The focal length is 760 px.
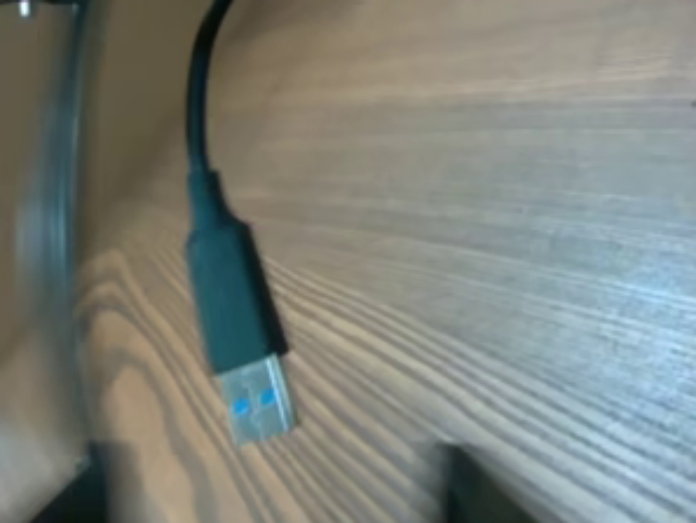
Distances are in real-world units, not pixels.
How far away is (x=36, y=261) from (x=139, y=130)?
184mm

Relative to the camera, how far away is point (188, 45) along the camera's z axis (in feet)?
2.824

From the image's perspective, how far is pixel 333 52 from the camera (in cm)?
59.0

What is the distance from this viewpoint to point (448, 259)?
13.55 inches

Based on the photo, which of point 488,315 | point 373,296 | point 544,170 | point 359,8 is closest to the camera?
point 488,315

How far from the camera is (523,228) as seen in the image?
0.319 metres

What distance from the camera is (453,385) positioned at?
29.9 cm

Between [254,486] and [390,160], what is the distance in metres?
0.190

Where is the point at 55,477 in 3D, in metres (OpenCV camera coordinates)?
(-0.205, 0.150, 0.528)

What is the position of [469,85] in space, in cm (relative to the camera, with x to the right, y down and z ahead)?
(6.5, -9.6, 41.2)

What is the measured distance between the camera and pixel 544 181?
0.326 meters

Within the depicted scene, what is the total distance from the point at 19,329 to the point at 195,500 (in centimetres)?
51.8

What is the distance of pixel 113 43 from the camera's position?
2.692ft

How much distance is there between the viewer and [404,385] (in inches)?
12.56

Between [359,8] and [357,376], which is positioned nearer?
[357,376]

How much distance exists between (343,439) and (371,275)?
8.8cm

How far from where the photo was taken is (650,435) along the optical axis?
9.09 inches

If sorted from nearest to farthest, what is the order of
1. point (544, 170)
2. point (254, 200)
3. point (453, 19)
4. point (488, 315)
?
point (488, 315) → point (544, 170) → point (453, 19) → point (254, 200)

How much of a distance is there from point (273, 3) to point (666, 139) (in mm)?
620

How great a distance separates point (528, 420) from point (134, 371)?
34.0cm

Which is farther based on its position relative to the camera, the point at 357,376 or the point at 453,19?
the point at 453,19

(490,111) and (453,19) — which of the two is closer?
(490,111)

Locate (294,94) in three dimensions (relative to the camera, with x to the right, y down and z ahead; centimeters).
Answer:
(-4.4, -13.5, 60.6)
